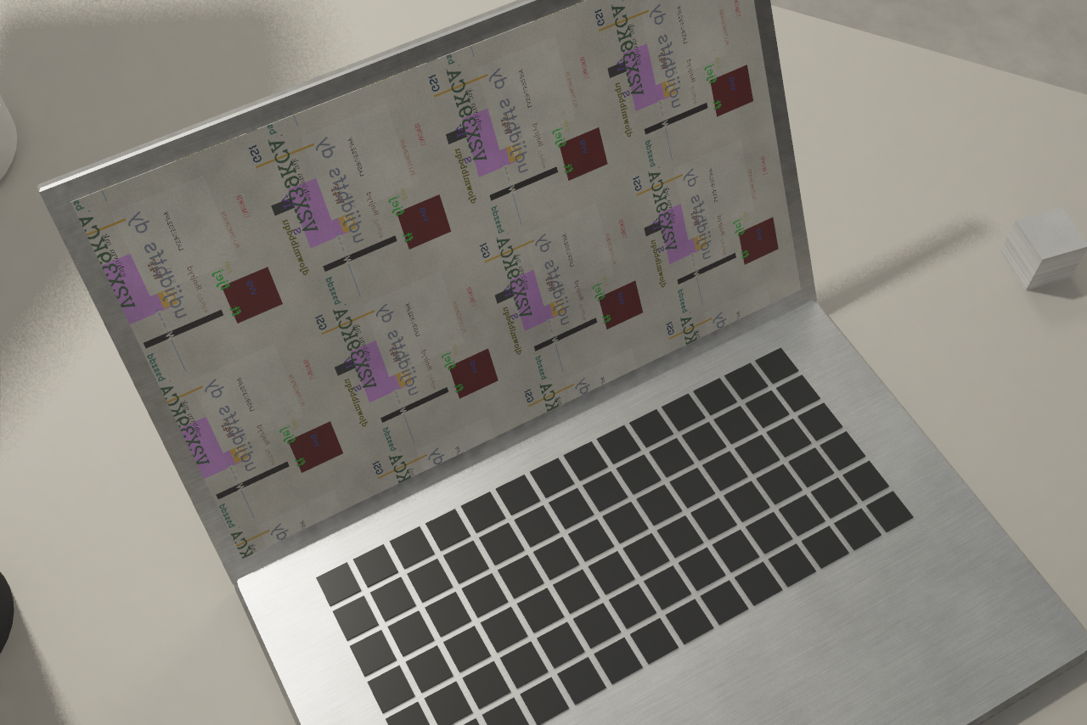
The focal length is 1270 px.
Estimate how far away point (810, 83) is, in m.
0.780
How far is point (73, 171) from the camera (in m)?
0.499
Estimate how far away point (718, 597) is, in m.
0.588
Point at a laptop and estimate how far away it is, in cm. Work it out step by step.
Position in the image: (547, 394)
Opposite edges: (234, 586), (819, 304)
Apparent size = √((819 − 234)² + (586 − 304)²) = 649 px
True size ≈ 33.2 cm
Distance = focal length × true size ÷ apparent size = 1270 × 33.2 ÷ 649 = 65.0 cm
